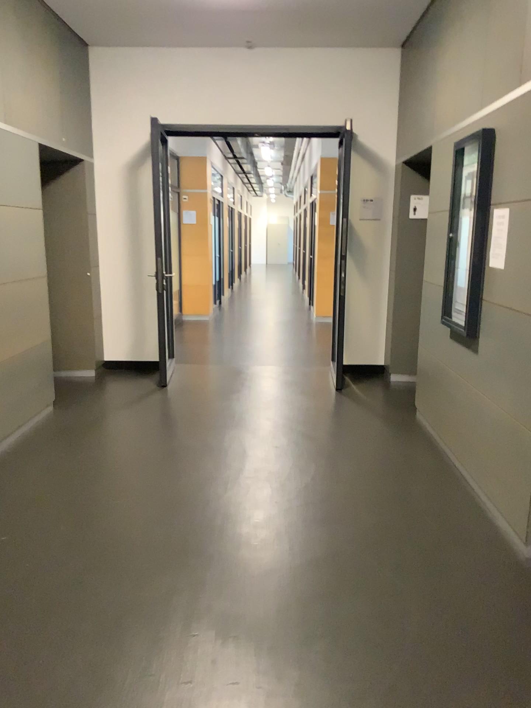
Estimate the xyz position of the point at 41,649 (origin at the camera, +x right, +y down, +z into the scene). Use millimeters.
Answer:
(-788, 1044, 2062)

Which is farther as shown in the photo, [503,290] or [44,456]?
[44,456]

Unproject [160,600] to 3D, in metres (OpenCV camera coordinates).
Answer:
(-0.42, 0.99, 2.34)

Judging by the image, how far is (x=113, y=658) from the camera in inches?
79.6

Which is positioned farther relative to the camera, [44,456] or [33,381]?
[33,381]

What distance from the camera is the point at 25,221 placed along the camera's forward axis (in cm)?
413

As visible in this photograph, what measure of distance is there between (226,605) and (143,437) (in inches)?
79.2

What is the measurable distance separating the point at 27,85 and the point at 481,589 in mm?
4206

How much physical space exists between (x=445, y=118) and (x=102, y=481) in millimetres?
3163

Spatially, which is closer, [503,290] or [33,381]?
[503,290]

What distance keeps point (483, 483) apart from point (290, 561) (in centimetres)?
120

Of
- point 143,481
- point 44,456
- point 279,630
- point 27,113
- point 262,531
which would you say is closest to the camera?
point 279,630

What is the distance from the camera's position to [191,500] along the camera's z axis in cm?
320

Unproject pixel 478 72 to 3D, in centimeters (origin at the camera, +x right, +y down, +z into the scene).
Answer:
(117, -155, 326)

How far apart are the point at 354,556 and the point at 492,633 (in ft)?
2.20

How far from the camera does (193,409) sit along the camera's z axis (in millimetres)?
4793

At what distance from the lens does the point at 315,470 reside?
3629 mm

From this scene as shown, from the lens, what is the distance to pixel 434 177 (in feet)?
13.6

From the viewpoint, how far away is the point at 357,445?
4.06 meters

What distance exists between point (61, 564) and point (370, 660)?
1388 mm

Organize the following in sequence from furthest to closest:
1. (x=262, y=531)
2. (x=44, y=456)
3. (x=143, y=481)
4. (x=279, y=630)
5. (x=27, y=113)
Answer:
1. (x=27, y=113)
2. (x=44, y=456)
3. (x=143, y=481)
4. (x=262, y=531)
5. (x=279, y=630)

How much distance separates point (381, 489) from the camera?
337 cm

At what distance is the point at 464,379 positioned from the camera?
348 cm
